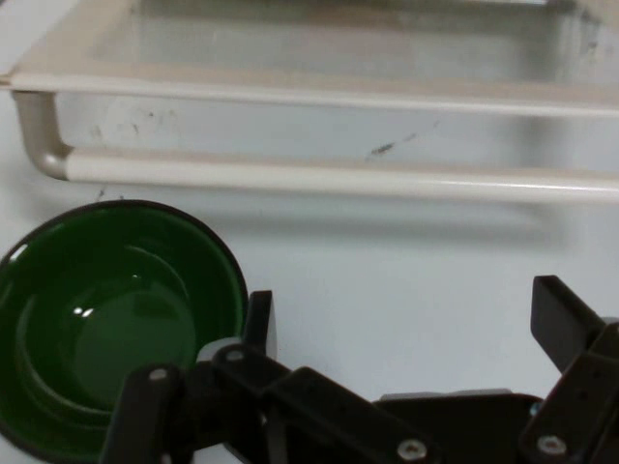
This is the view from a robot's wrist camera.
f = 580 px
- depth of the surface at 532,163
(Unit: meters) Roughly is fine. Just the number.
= 0.43
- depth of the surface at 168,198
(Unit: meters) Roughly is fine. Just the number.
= 0.40
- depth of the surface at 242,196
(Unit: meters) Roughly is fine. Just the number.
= 0.41
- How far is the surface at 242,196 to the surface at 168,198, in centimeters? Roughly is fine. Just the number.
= 5
